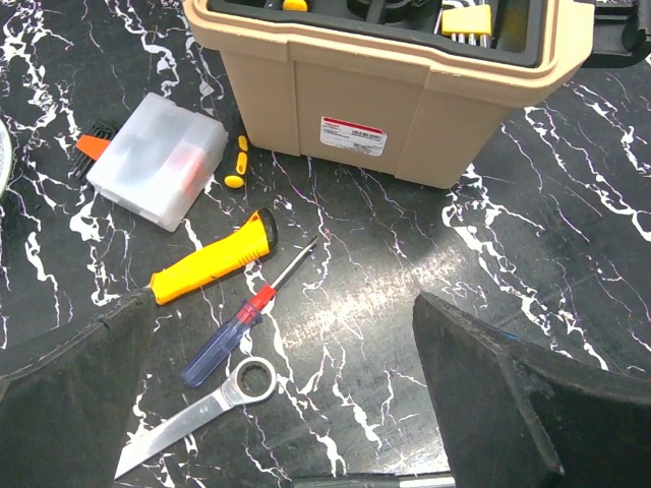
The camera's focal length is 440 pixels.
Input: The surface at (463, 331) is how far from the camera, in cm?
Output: That's 11.1 cm.
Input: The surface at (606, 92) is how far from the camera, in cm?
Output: That's 46.9 cm.
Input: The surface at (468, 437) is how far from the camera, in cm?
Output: That's 10.8 cm.
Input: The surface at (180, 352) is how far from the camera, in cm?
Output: That's 36.3 cm.
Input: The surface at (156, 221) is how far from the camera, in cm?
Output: That's 37.8 cm.
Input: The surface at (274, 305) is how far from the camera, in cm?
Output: That's 38.0 cm.
